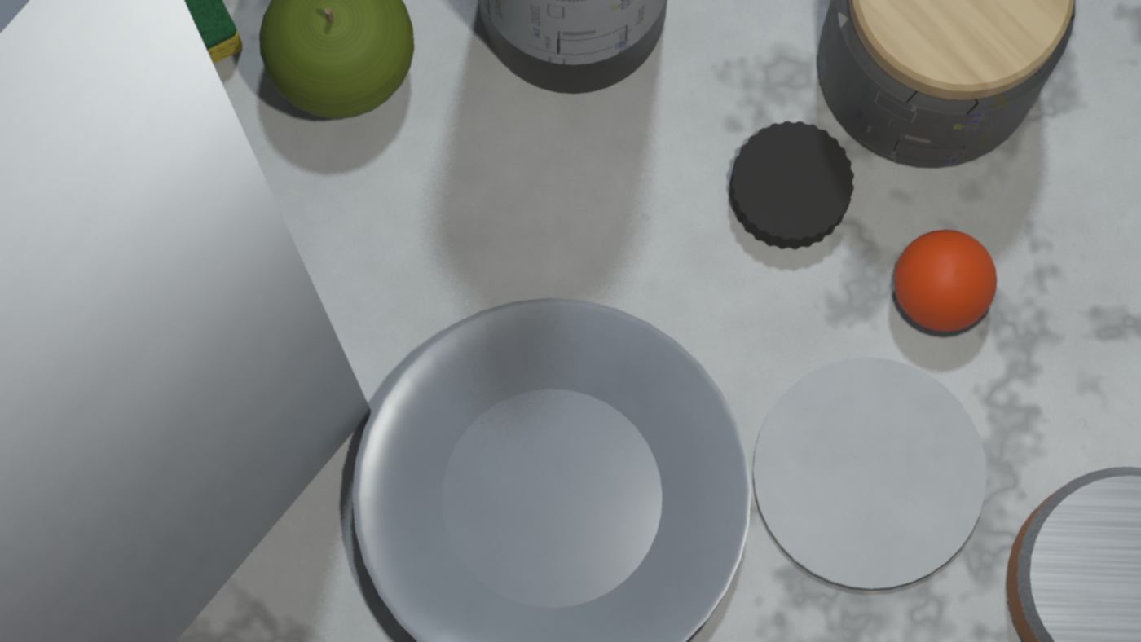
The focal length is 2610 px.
<question>Work out how far the plate at pixel (552,481) is from the camera's viewpoint.
A) 1018mm B) 2019mm</question>
<answer>A)</answer>
<question>Is the ball at pixel (945,280) more distant from the camera than 560mm?
A) Yes B) No</question>
<answer>A)</answer>
<question>Determine whether the spot at pixel (84,460) or the cap at pixel (790,185) is closer to the camera.
A) the spot at pixel (84,460) B) the cap at pixel (790,185)</question>
<answer>A)</answer>
<question>How far does the spot at pixel (99,24) lie from the point of view of this shot?
A) 1042mm B) 506mm</question>
<answer>B)</answer>
<question>Which would the camera see as farther away: the spot at pixel (76,15) or the coaster at pixel (870,473)?
A) the coaster at pixel (870,473) B) the spot at pixel (76,15)</question>
<answer>A)</answer>
<question>What depth would a depth sensor at the camera report for the spot at pixel (1134,481)?
A) 987mm B) 3030mm C) 563mm D) 1729mm</question>
<answer>A)</answer>
